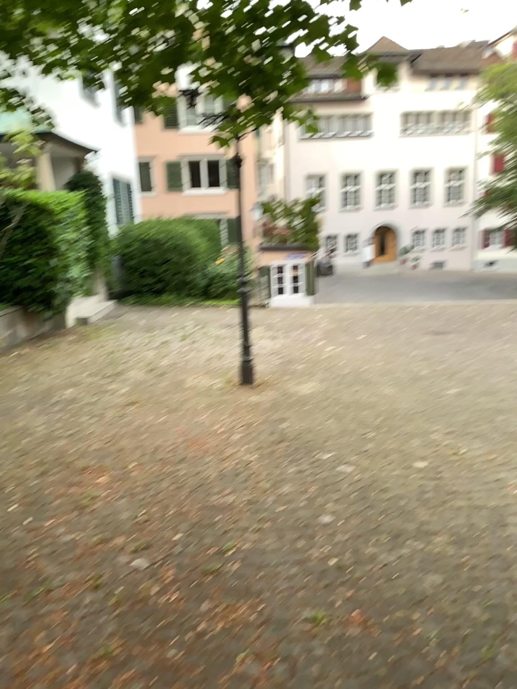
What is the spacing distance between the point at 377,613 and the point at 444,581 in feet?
1.37

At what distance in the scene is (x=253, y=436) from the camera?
189 inches

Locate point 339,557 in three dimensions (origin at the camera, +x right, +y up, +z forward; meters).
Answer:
(0.40, -1.07, 2.87)

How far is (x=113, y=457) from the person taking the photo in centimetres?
436

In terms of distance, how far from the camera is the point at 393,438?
4.65 meters

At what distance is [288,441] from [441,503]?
149cm

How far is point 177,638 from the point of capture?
2291 millimetres

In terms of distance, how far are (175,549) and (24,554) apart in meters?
0.78

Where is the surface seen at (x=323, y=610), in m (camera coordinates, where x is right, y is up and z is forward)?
(0.27, -1.14, 2.44)

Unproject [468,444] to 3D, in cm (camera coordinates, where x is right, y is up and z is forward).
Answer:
(163, -79, 447)

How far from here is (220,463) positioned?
4211 mm

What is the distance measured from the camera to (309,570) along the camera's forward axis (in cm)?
276

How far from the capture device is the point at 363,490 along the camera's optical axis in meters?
3.68

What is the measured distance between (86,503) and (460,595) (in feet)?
7.31

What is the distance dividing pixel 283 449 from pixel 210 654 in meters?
2.34

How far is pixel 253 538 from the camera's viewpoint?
3.09 meters

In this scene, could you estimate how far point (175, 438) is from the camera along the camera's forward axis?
15.7 ft
